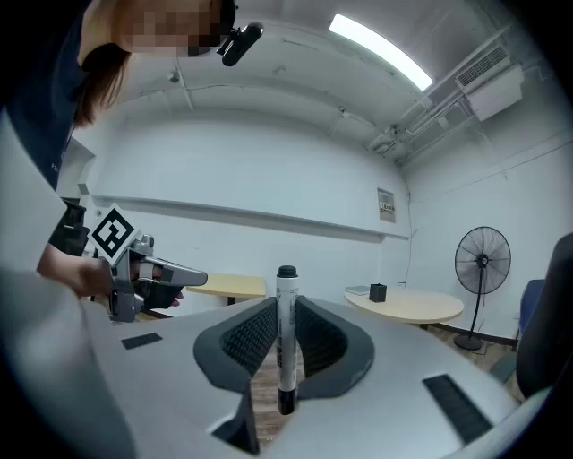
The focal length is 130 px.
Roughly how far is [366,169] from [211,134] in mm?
2374

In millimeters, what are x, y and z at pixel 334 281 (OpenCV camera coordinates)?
(628, 701, 1667)

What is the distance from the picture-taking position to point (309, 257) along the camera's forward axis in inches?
64.80

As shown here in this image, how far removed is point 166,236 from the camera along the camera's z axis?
1.33 metres

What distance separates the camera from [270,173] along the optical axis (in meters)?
1.56

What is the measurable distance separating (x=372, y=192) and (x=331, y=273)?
4.500ft

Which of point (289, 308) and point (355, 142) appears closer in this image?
point (289, 308)

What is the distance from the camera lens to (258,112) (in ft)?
5.50

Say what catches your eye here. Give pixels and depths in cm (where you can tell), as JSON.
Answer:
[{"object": "small black pen holder", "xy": [377, 293], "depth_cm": 78.4}, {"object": "white marker", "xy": [287, 341], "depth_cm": 9.5}, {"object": "round table", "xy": [407, 308]}, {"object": "standing fan", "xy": [482, 261]}]

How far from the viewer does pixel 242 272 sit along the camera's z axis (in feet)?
4.81

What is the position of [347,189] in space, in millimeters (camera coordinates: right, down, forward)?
(847, -548, 1748)

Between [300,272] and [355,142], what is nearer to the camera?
[300,272]

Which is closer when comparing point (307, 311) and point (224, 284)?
point (307, 311)

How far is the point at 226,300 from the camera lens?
4.377ft

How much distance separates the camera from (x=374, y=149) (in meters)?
2.03

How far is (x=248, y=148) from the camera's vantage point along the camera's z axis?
1.55m

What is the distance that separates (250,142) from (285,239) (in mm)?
1342

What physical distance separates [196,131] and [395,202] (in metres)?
3.31
